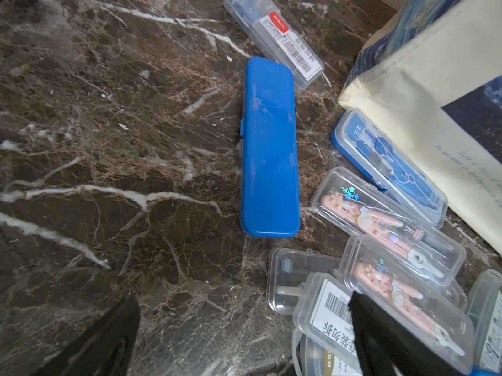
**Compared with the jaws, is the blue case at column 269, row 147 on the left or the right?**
right

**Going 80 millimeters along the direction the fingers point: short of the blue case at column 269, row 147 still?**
yes

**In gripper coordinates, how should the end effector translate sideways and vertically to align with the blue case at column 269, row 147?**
right: 22 millimeters / up: 34 millimeters

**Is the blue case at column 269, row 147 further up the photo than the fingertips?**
yes

